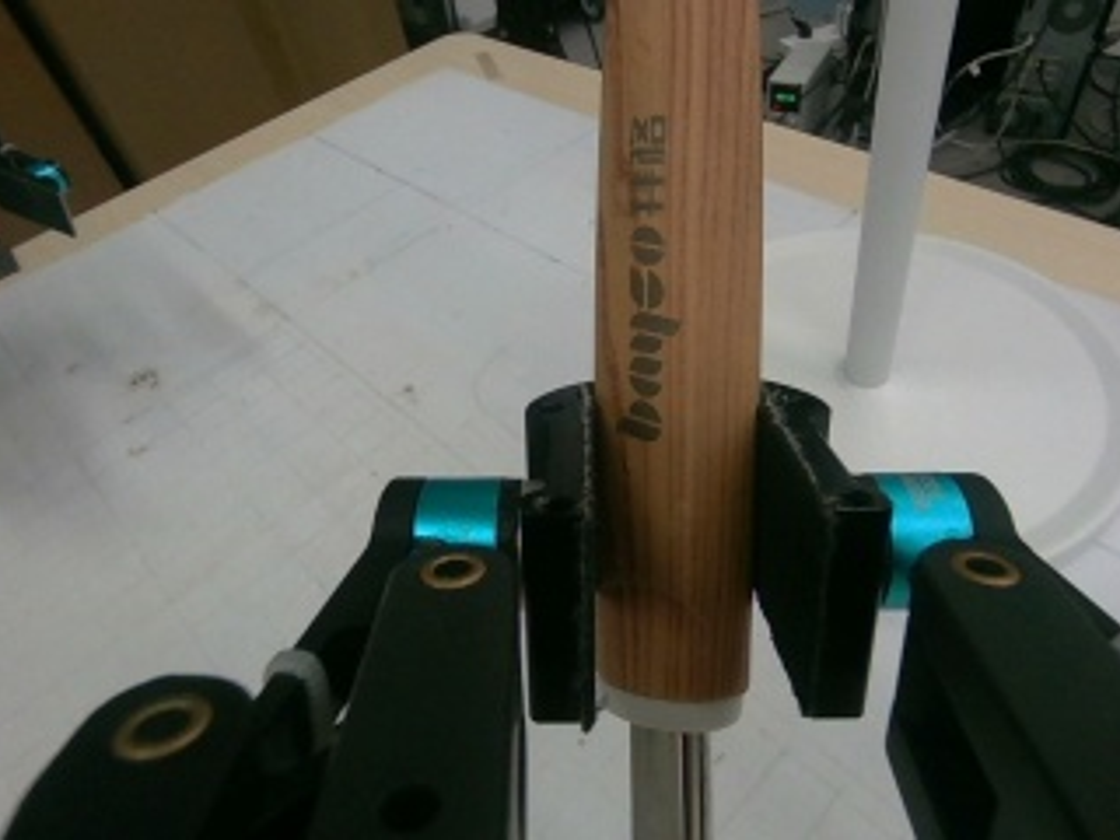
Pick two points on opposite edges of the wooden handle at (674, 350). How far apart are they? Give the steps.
Actual size ≈ 2.0 cm
Endpoints: (596, 349), (756, 352)
Size in the image = √((756 − 596)² + (352 − 349)²) = 160 px
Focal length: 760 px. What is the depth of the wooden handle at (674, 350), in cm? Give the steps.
Distance = focal length × actual size / size in the image = 760 × 2.0 / 160 = 9.5 cm
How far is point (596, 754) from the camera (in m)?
0.240
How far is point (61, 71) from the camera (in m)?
1.583
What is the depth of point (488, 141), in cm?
53.5
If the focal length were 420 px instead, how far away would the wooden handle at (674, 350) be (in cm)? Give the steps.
Distance = focal length × actual size / size in the image = 420 × 2.0 / 160 = 5.2 cm
